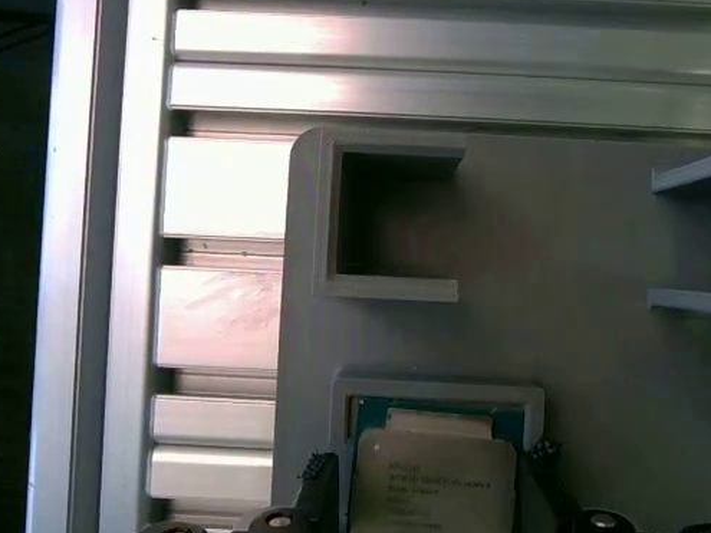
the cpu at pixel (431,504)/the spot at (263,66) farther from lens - The spot at (263,66)
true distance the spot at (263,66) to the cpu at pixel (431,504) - 5.4 inches
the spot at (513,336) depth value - 6.5 inches
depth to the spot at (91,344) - 7.2 inches
